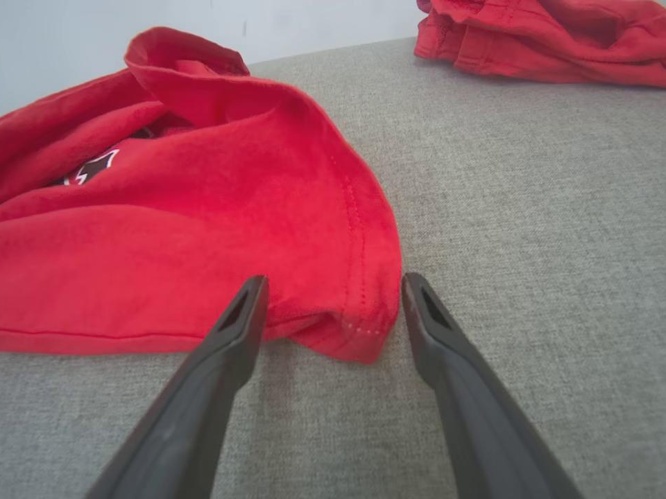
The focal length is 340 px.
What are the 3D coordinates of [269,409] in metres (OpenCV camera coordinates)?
(-0.020, 0.051, 0.109)

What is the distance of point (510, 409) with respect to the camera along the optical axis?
62 millimetres

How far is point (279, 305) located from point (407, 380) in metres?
0.048

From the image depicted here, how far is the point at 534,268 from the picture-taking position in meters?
0.122

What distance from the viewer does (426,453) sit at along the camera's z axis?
0.313ft

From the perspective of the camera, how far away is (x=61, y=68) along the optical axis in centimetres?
47.2

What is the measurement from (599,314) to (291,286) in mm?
103

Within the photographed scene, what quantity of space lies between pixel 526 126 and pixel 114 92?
24.5 centimetres

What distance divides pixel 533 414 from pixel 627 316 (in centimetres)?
4.8

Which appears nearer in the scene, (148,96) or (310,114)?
(310,114)

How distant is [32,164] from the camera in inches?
7.25

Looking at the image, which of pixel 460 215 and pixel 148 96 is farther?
pixel 148 96

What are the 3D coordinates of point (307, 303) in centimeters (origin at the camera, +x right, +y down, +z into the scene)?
(-0.8, 1.7, 10.6)

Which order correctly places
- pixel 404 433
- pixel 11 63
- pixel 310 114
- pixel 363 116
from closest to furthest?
pixel 404 433 < pixel 310 114 < pixel 363 116 < pixel 11 63

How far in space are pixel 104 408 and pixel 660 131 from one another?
271mm

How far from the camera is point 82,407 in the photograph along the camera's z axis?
0.119m

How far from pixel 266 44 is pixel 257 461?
0.490 meters

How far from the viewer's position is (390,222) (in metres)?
0.114

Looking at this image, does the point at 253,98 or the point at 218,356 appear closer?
the point at 218,356

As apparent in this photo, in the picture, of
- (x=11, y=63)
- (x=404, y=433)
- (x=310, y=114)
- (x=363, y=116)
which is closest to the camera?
(x=404, y=433)

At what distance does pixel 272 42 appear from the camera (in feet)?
1.478

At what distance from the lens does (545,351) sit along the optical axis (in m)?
0.105

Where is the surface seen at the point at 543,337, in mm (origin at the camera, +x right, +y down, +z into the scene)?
(68, 28, 107)
